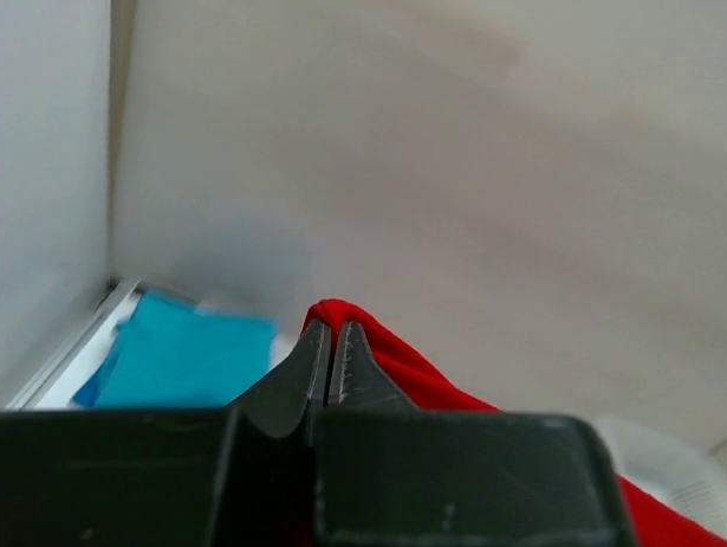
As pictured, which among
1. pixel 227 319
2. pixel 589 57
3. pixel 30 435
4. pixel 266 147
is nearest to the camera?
pixel 30 435

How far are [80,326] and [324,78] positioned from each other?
549mm

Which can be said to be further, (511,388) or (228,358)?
(511,388)

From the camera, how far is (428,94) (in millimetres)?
603

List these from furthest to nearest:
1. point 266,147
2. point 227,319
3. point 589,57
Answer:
point 227,319
point 266,147
point 589,57

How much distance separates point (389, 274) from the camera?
757 mm

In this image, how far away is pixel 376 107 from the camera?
617mm

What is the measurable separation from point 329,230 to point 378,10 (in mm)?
307

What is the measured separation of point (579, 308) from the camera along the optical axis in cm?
75.8

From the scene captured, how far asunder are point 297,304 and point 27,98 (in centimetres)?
47.5

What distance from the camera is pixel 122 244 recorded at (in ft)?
2.546

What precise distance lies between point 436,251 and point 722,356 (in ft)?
1.736

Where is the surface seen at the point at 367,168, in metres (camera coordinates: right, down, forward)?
(0.005, -0.149, 0.663)

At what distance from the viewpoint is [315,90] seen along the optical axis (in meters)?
0.613

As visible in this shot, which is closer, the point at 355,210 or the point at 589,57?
the point at 589,57

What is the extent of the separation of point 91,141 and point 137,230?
17.2cm

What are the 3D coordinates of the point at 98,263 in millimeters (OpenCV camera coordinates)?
(-452, -17, 779)

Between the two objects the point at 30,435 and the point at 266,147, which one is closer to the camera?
the point at 30,435

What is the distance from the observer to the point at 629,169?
0.630 metres

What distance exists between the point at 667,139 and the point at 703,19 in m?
0.135

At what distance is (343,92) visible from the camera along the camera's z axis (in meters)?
0.611

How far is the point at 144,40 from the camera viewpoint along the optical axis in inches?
23.46

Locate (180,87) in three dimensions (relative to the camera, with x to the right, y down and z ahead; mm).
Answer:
(-249, -253, 625)
